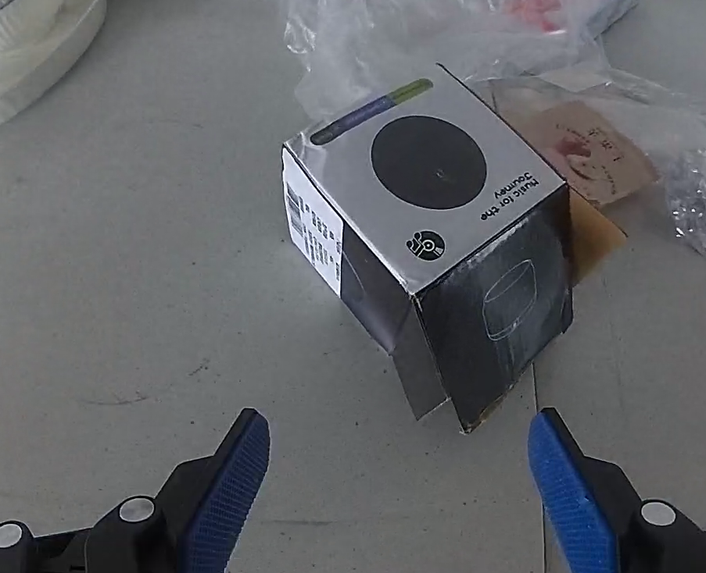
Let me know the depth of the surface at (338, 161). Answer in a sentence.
The surface at (338, 161) has a depth from the camera of 16.9 cm.
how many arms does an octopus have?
An octopus has eight arms.
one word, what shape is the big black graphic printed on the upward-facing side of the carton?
circle
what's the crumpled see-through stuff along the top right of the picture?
clear plastic packaging
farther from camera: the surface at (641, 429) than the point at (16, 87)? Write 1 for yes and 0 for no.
0
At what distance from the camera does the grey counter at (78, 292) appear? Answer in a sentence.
The distance between the lens and the grey counter at (78, 292) is 23.7 cm.
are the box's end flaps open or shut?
open
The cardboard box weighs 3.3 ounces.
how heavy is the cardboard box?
3.3 ounces
